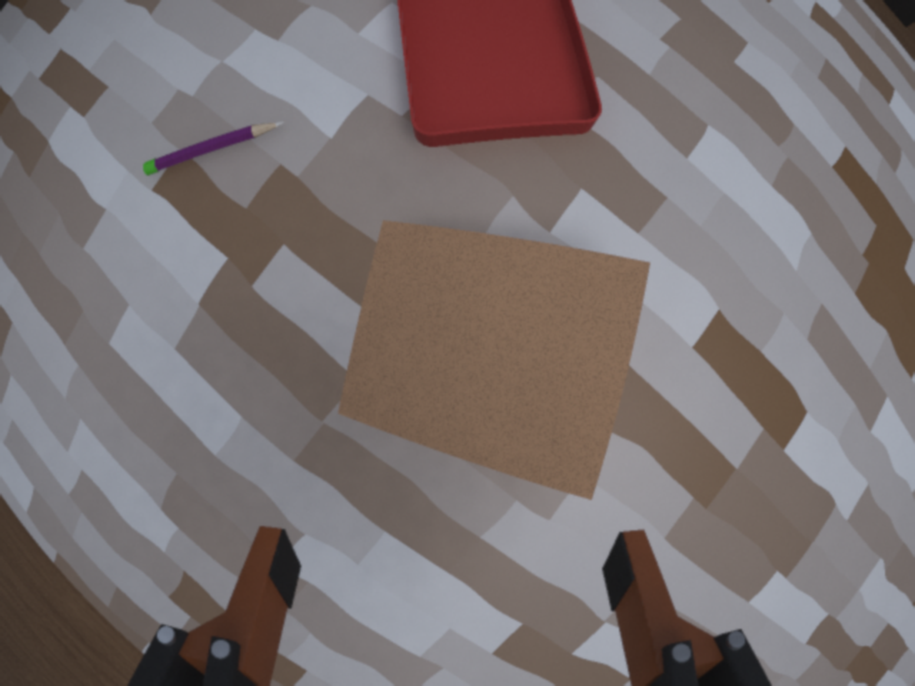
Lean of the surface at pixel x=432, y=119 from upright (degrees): 90°
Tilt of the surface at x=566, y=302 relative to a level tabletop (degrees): 23°
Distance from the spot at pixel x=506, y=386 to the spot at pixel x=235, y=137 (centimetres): 22.6cm
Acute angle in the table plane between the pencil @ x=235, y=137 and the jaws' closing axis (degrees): 10°
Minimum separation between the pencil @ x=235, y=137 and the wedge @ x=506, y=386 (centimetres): 9.4cm
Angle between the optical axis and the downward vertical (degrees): 2°
